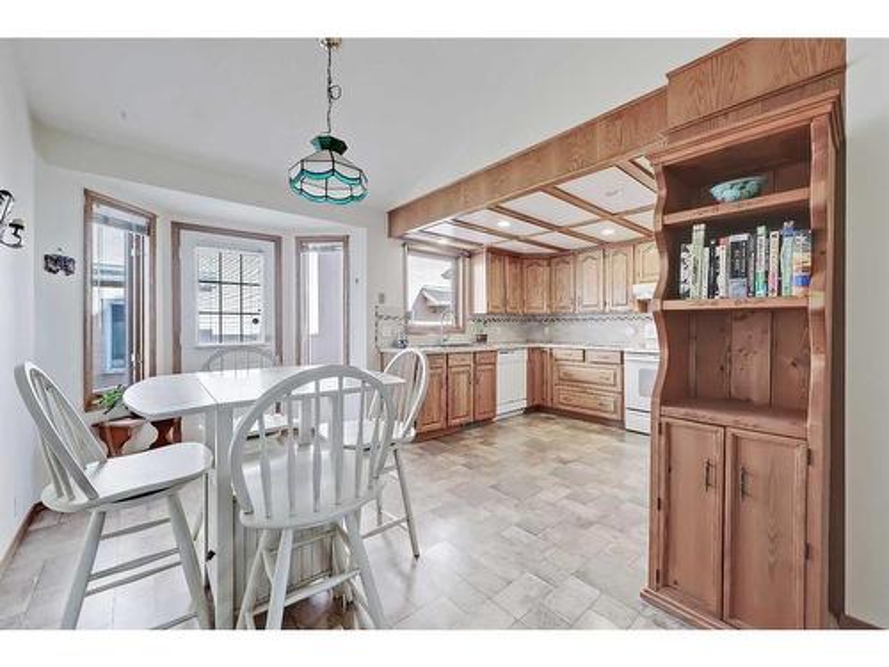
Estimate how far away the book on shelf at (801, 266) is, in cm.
125.0
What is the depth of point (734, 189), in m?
1.421
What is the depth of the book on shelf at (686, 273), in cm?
154.1
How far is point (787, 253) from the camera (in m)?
1.288
